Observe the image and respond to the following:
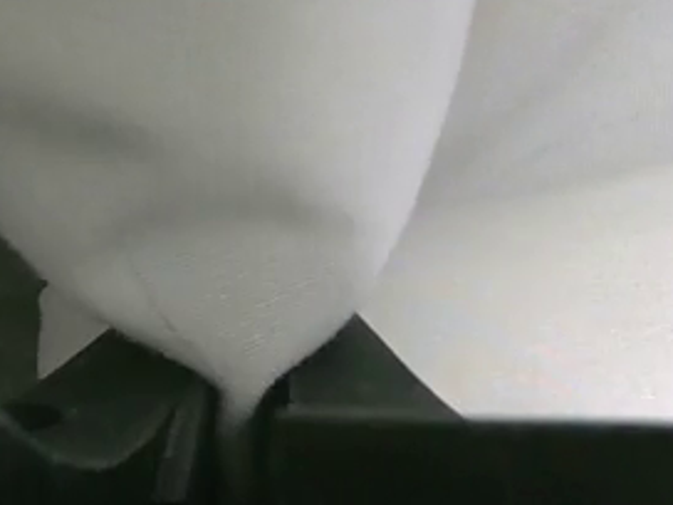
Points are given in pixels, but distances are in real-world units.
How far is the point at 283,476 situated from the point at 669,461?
13 mm

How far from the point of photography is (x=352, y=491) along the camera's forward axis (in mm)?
34

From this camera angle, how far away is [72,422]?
7.5cm

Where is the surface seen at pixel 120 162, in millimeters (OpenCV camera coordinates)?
(-25, -10, 110)

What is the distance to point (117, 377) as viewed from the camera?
86mm

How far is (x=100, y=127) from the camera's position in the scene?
0.110m

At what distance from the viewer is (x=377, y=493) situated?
0.034 meters

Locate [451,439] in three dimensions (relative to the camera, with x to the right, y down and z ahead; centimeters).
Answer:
(0.4, 0.6, 3.5)

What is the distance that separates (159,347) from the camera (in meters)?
0.094

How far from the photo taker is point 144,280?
10.5 centimetres

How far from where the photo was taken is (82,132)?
110mm

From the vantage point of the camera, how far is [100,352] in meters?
0.093

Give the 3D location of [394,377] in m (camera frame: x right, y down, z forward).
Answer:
(0.005, 0.011, 0.087)
